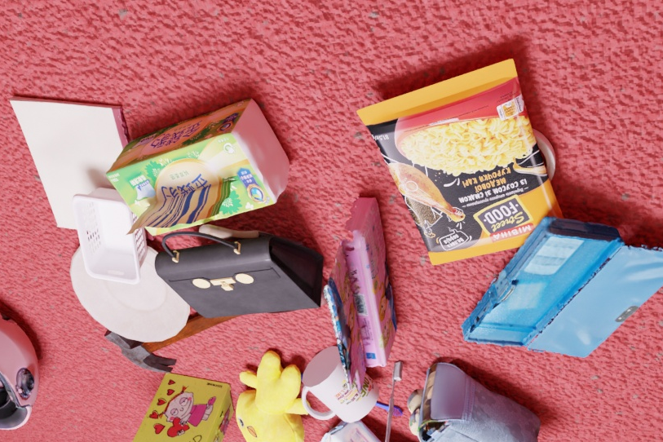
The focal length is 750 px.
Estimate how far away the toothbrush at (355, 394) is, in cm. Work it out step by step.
Opposite edges: (334, 395), (404, 413)
True span across the view: about 11.2 cm
Span in pixels = sqrt((404 - 334)^2 + (413 - 395)^2) = 72 px
Depth = focal length * true span / span in pixels = 750 * 11.2 / 72 = 116.7 cm
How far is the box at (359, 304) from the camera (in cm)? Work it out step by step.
Opposite edges: (357, 198), (382, 367)
True span across the view: about 20.8 cm
Span in pixels = sqrt((382 - 357)^2 + (367 - 198)^2) = 171 px
Depth = focal length * true span / span in pixels = 750 * 20.8 / 171 = 91.2 cm
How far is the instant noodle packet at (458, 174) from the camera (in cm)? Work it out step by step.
Opposite edges: (433, 84), (506, 250)
True span across the view: about 19.3 cm
Span in pixels = sqrt((506 - 433)^2 + (250 - 84)^2) = 181 px
Depth = focal length * true span / span in pixels = 750 * 19.3 / 181 = 80.0 cm
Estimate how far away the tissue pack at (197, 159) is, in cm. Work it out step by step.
Opposite edges: (124, 202), (282, 146)
True span across the view: about 19.3 cm
Span in pixels = sqrt((282 - 124)^2 + (202 - 146)^2) = 168 px
Depth = focal length * true span / span in pixels = 750 * 19.3 / 168 = 86.2 cm
